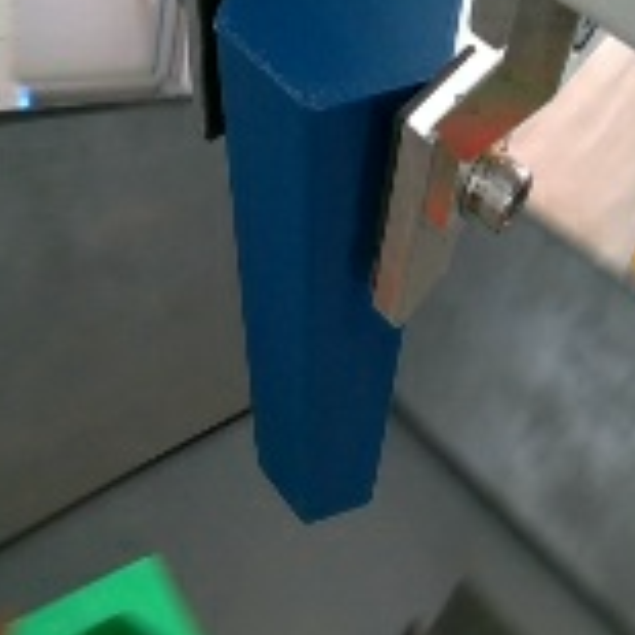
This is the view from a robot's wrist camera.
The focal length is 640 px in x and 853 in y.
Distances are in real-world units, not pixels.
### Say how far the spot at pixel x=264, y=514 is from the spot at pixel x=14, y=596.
7.4 inches

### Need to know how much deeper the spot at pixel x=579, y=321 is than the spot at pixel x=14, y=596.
9.0 inches

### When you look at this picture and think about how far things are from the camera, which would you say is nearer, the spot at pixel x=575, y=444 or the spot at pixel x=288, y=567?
the spot at pixel x=288, y=567

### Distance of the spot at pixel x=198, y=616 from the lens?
16.7 inches

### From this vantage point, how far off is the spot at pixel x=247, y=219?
5.9 inches

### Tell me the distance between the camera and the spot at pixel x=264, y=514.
19.8 inches

